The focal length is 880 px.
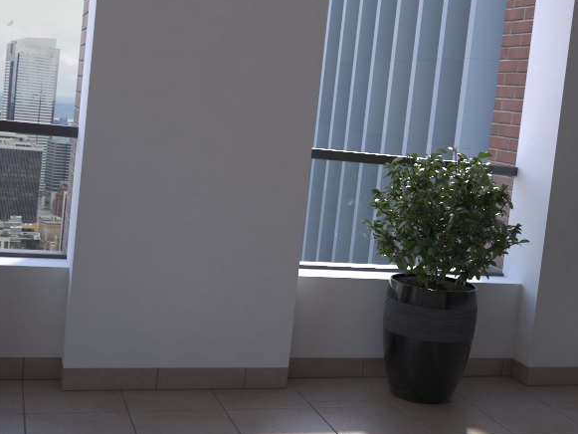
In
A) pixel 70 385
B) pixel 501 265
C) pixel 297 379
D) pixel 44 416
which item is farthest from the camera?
pixel 501 265

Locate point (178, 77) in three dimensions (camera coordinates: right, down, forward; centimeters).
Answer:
(-47, -60, 377)

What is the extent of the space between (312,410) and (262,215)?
88 centimetres

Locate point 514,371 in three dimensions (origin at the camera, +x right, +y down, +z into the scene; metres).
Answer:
(1.19, 0.82, 4.65)

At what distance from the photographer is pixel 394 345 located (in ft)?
13.4

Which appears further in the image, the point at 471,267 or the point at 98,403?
the point at 471,267

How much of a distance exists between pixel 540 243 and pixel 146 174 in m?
2.04

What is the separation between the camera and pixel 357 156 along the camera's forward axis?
4.42 metres

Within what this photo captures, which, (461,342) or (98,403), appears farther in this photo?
(461,342)

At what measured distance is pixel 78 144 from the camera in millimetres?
3953

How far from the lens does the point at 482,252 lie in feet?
12.6

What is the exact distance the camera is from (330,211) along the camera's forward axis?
4.45m

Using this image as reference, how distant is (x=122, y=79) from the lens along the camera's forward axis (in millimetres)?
3703

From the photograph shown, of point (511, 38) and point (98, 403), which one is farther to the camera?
point (511, 38)

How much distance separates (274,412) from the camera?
381 cm

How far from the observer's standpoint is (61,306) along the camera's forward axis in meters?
3.93

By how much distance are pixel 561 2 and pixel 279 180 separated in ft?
5.79

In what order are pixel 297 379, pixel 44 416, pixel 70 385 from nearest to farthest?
pixel 44 416 < pixel 70 385 < pixel 297 379

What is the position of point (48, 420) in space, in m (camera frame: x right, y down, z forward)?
(-0.92, 0.78, 3.50)

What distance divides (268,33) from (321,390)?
5.45 ft

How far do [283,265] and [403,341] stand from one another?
0.65 meters

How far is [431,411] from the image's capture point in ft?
13.2

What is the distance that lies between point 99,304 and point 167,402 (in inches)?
19.9
